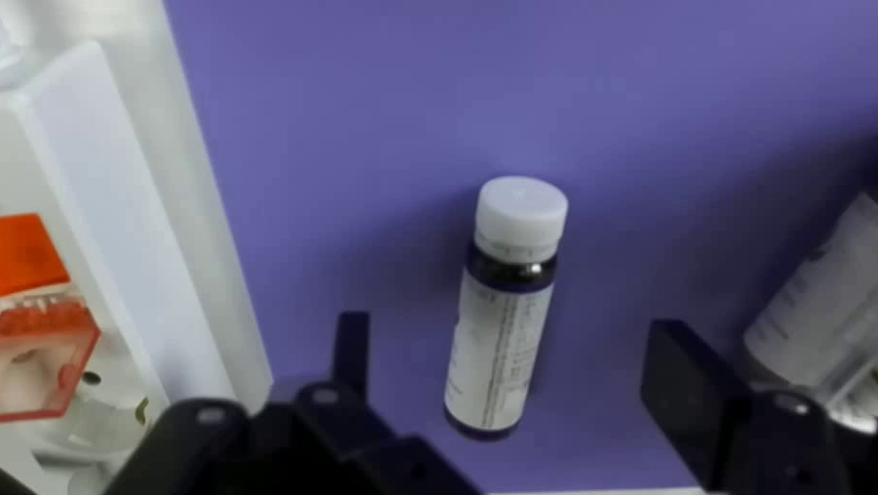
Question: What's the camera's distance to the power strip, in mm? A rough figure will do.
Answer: From the lens, the power strip is about 174 mm away.

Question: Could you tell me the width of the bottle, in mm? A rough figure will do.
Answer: The real-world width of the bottle is close to 24 mm.

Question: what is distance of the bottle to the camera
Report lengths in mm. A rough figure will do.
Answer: The bottle appears at a camera distance of 192 mm.

